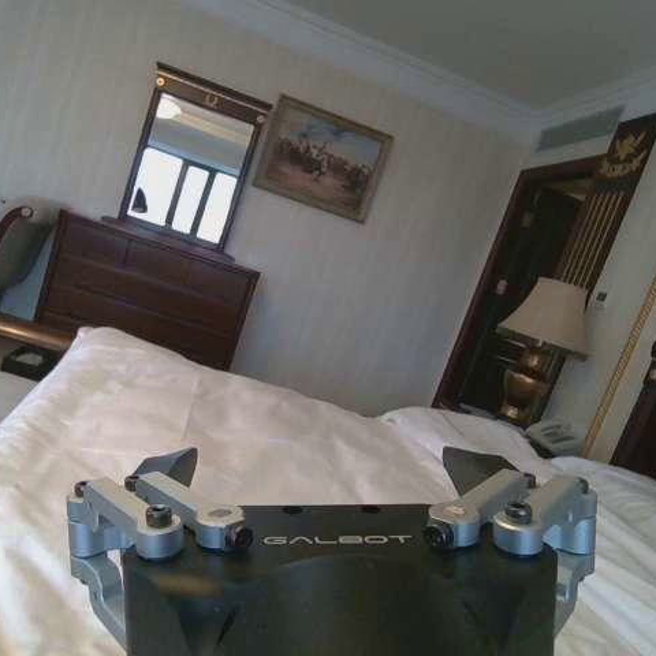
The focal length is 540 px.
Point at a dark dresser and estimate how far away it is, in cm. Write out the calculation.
Location: (170, 293)
Endpoints: (50, 265), (245, 315)
Span in the image = √((245 − 50)² + (315 − 265)²) = 201 px
Physical span ≈ 112.9 cm
Depth = focal length × physical span / span in the image = 540 × 112.9 / 201 = 303.3 cm
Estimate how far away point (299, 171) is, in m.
3.563
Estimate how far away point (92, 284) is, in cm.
306.5
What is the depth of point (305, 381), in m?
3.842
